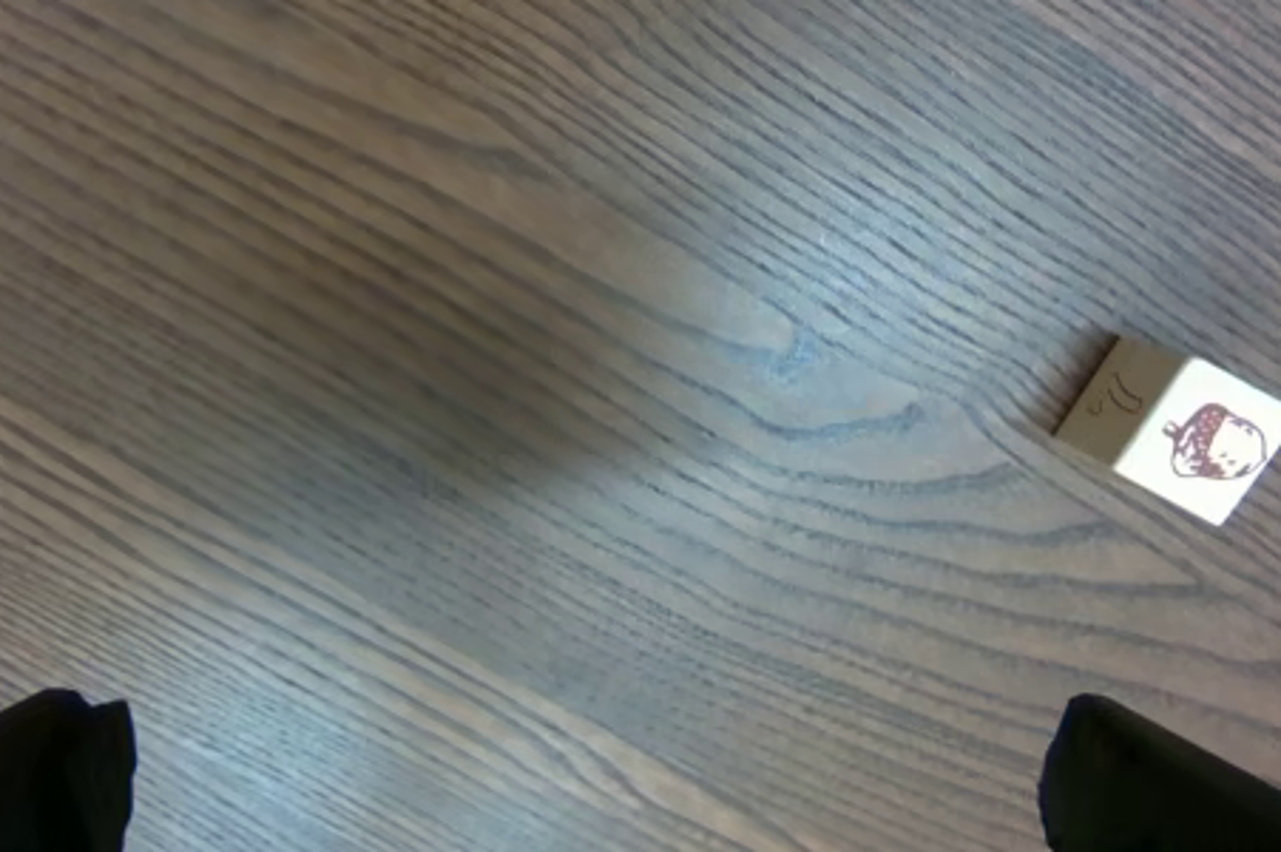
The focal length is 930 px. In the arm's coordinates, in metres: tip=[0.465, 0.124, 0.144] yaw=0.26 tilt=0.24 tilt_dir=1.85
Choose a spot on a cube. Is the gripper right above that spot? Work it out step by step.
Cube: pixel (1168, 421)
Going straight down, the gripper lands at: (551, 432)
Offset right in the picture ~ 0.138 m
Offset up in the picture ~ 0.011 m
Picture right, in the arm's axes = (cos(yaw), sin(yaw)) = (cos(0.26), sin(0.26)) = (0.966, 0.257)
Picture up, in the arm's axes = (-sin(yaw), cos(yaw)) = (-0.257, 0.966)
Move = offset right * picture right + offset up * picture up = 0.138 * (0.966, 0.257) + 0.011 * (-0.257, 0.966) = (0.130, 0.046) m
New position = tip + move = (0.465, 0.124) + (0.130, 0.046) = (0.595, 0.170) m
Distance to move = sqrt(0.130**2 + 0.046**2) = 0.138 m
Lined up (within 0.02 m)? 0.138 >= 0.02, so no
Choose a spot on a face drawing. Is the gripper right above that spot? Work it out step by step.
Face drawing: pixel (1219, 447)
Going straight down, the gripper lands at: (551, 432)
Offset right in the picture ~ 0.150 m
Offset up in the picture ~ 0.006 m
Picture right, in the arm's axes = (cos(yaw), sin(yaw)) = (cos(0.26), sin(0.26)) = (0.966, 0.257)
Picture up, in the arm's axes = (-sin(yaw), cos(yaw)) = (-0.257, 0.966)
Move = offset right * picture right + offset up * picture up = 0.150 * (0.966, 0.257) + 0.006 * (-0.257, 0.966) = (0.143, 0.044) m
New position = tip + move = (0.465, 0.124) + (0.143, 0.044) = (0.608, 0.168) m
Distance to move = sqrt(0.143**2 + 0.044**2) = 0.150 m
Lined up (within 0.02 m)? 0.150 >= 0.02, so no
